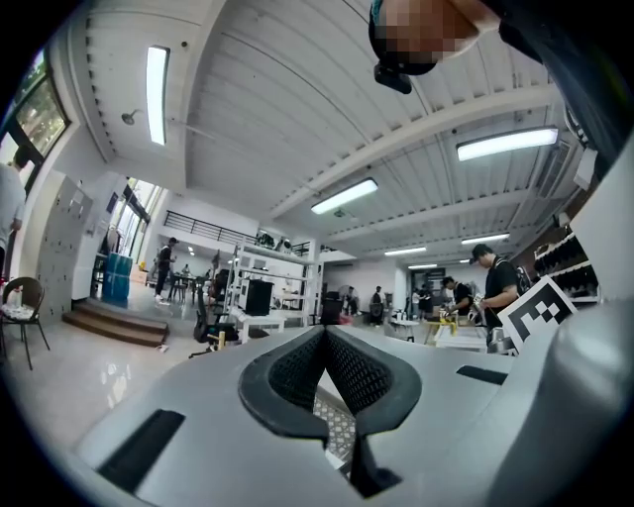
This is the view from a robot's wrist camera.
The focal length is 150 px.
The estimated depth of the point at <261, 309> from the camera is 1.90 m.
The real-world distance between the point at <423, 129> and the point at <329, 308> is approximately 3.40 m.
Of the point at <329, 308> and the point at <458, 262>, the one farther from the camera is the point at <458, 262>.
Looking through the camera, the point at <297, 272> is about 6.13 m away.
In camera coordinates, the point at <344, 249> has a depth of 5.21 m.
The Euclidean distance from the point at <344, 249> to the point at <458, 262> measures 5.15 m.
